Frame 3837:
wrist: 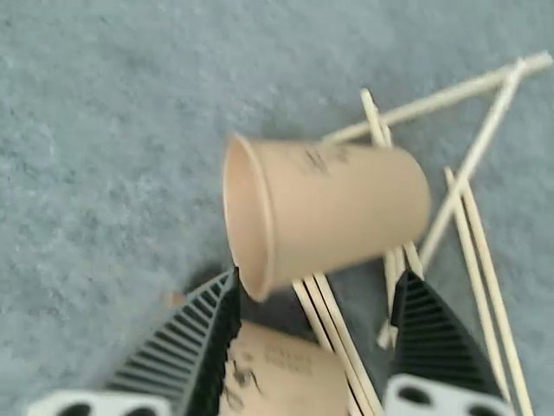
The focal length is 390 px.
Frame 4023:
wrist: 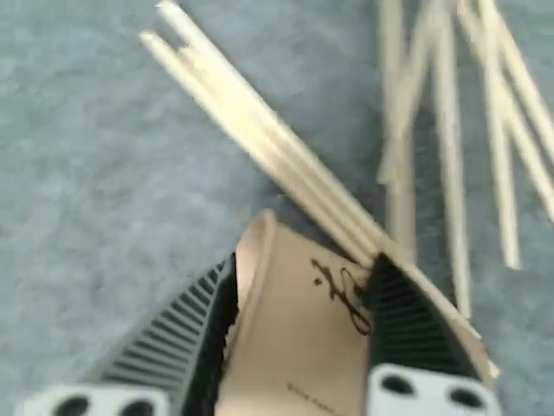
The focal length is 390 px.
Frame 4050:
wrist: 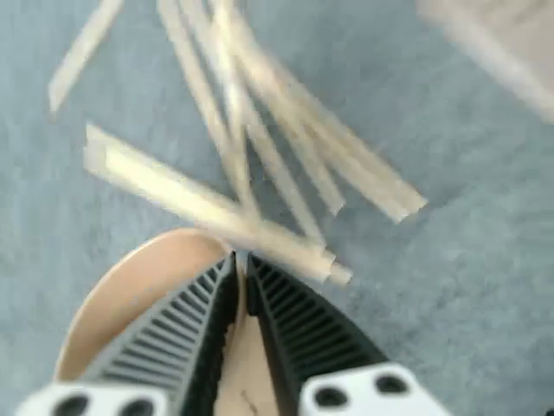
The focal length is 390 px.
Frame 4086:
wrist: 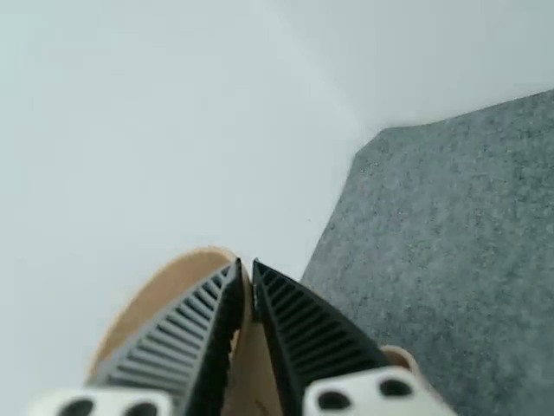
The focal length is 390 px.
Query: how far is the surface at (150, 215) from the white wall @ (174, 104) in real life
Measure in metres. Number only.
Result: 0.127
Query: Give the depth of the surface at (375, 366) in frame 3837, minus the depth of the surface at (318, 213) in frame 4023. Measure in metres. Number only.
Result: 0.054
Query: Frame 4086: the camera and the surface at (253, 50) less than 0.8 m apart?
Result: Yep
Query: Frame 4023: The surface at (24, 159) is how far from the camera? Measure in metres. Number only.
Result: 0.163
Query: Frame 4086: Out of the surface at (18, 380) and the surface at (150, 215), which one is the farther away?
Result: surface at (150, 215)
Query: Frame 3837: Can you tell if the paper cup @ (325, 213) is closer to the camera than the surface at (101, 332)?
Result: Yep
